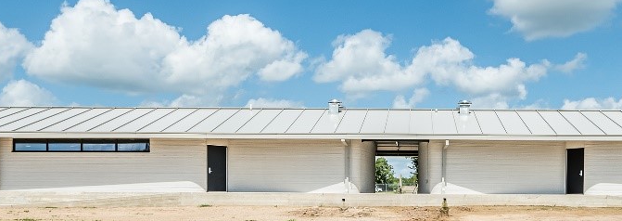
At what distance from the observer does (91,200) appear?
69.0 feet

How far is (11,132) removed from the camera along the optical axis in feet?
72.3

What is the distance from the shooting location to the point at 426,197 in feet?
62.9

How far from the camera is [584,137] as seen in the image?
19438 mm

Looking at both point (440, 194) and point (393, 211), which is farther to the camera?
point (440, 194)

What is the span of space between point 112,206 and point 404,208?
334 inches

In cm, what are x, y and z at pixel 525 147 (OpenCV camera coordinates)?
(696, 118, 2076)

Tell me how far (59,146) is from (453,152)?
12610 millimetres

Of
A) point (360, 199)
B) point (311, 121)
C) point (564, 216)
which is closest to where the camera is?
point (564, 216)

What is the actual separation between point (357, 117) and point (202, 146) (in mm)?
5758

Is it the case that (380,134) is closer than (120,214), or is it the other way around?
(120,214)

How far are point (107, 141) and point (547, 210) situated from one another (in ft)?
45.4

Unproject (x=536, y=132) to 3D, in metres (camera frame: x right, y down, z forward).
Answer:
(7.34, 0.70, 20.82)

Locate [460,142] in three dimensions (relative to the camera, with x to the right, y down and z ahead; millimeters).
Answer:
(4799, 1022, 20758)

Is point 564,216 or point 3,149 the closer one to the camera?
point 564,216

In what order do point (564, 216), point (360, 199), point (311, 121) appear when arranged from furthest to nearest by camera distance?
1. point (311, 121)
2. point (360, 199)
3. point (564, 216)

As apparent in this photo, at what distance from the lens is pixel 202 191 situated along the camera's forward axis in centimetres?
2144

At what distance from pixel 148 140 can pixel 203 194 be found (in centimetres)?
272

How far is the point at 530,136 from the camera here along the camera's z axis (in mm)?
19958

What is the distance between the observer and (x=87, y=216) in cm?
1593

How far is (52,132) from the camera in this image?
22116mm

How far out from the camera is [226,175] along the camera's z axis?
2217 cm

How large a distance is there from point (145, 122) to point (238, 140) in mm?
3899
